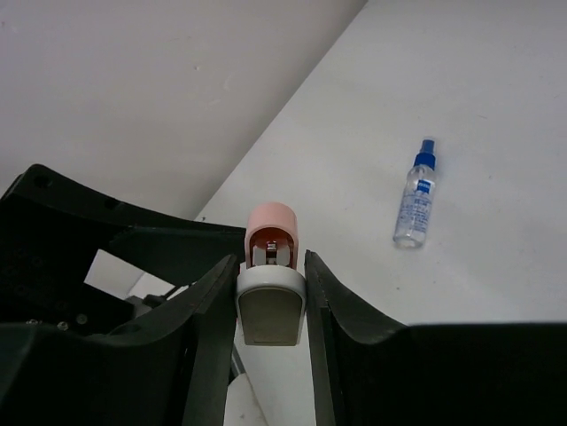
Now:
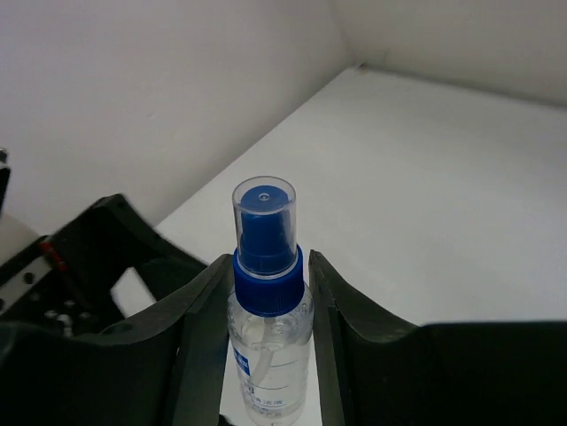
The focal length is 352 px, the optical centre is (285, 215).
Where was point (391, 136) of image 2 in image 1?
[470, 18]
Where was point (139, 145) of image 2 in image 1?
[192, 100]
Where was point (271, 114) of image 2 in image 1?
[322, 36]
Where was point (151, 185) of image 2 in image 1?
[211, 139]
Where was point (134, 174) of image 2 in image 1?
[193, 131]
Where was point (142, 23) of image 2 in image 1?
out of view
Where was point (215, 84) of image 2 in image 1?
[255, 15]
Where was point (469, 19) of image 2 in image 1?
out of view
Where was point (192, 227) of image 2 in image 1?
[258, 174]
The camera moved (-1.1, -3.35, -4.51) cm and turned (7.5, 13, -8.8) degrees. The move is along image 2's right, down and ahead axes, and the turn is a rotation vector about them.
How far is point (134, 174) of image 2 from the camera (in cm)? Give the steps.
Match in image 1: (193, 131)
Lens distortion: small
Corrected for the turn = (193, 131) rotated by (-7.5, -13, 8.8) degrees = (116, 153)
Shift in y = 153 - 174 = -21 px
Pixels from centre = 153 - 215 = -62 px
Depth = (focal length × move down - pixels from centre × move ahead) / shift = (352 × (-3.35) - (-62) × (-4.51)) / (-21) = (-1179.2 - 279.62) / (-21) = -1458.82 / (-21) = 69.5 cm
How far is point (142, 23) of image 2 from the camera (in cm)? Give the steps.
Match in image 1: out of view, so can't triangulate
Depth ≈ 59.9 cm
